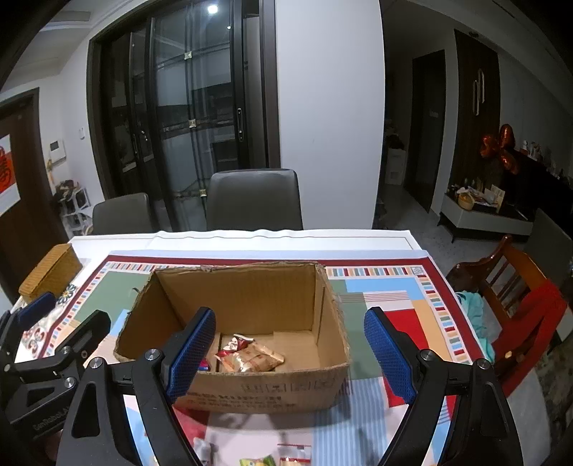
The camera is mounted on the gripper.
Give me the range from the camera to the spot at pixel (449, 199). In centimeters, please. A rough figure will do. About 181 centimeters
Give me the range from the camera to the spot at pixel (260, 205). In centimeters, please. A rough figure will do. About 84 centimeters
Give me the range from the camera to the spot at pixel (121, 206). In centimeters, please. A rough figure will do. About 71 centimeters
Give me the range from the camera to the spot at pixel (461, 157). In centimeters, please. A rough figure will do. About 165 centimeters
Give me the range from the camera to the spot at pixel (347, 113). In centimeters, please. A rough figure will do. About 102 centimeters
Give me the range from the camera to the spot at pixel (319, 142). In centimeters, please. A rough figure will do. About 114 centimeters
